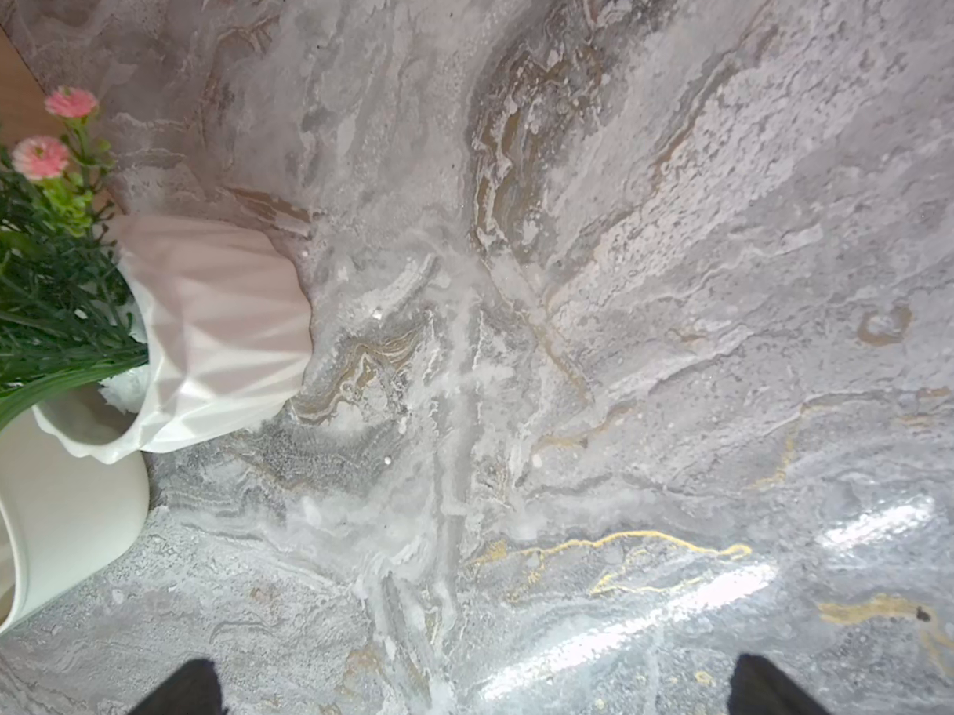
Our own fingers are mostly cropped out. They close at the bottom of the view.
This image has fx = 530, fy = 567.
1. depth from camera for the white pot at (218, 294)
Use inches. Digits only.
7.9
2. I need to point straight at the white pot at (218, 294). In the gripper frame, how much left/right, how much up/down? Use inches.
left 3.8; up 1.1
